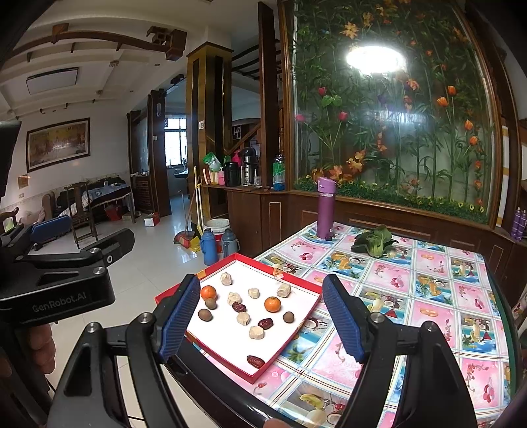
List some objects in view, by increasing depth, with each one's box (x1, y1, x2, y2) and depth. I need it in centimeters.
red dried date: [247, 355, 265, 368], 24.8 cm
red and white tray: [187, 253, 322, 384], 29.6 cm
beige dried fruit: [249, 326, 264, 340], 30.6 cm
red dried date: [258, 318, 274, 330], 32.5 cm
beige dried fruit: [236, 312, 250, 326], 33.6 cm
brown round nut: [198, 309, 212, 322], 33.6 cm
brown round nut: [283, 311, 294, 323], 34.0 cm
red dried date: [232, 302, 246, 312], 36.1 cm
brown round nut: [205, 298, 217, 310], 36.5 cm
beige dried fruit: [228, 292, 242, 306], 38.4 cm
beige dried fruit: [277, 283, 291, 298], 40.4 cm
beige dried fruit: [248, 288, 260, 299], 40.6 cm
beige dried fruit: [220, 272, 232, 285], 44.0 cm
purple water bottle: [317, 177, 336, 241], 65.5 cm
blue thermos: [221, 228, 239, 258], 183.7 cm
blue thermos: [200, 229, 219, 266], 184.3 cm
white bucket: [205, 218, 230, 235], 208.2 cm

